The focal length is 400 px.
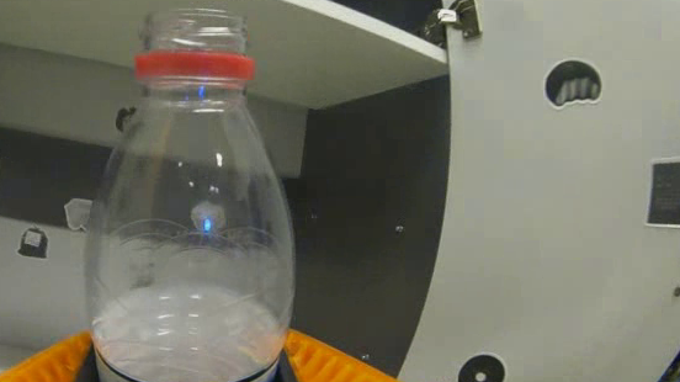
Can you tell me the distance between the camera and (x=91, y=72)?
0.35 m

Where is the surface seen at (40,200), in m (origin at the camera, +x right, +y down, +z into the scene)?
(-0.316, 0.023, 0.335)

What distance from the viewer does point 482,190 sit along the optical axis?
308 mm

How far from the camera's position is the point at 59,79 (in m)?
0.33

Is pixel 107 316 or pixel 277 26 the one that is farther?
pixel 277 26

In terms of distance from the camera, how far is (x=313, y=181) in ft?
1.69

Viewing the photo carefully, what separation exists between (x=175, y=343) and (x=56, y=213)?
370 millimetres

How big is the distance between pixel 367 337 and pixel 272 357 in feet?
0.99

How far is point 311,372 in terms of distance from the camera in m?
0.12

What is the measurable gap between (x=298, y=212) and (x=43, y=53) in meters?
0.40

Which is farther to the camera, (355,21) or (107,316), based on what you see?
(355,21)

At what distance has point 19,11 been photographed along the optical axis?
0.23m

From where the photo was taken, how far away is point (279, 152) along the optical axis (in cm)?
50.9

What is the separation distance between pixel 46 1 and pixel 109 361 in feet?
1.05

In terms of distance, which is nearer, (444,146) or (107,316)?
(107,316)

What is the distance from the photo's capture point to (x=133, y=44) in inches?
12.58

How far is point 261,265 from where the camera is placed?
98 millimetres

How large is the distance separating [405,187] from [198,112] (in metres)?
0.31

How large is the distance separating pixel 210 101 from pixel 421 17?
35.0cm

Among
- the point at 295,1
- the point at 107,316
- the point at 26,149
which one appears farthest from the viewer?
the point at 26,149

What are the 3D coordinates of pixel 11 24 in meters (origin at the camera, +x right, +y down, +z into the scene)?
(-0.302, -0.181, 0.245)

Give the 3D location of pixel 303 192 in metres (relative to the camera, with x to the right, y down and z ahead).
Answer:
(-0.048, 0.003, 0.529)

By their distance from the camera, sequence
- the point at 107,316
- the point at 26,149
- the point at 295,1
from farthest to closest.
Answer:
the point at 26,149
the point at 295,1
the point at 107,316
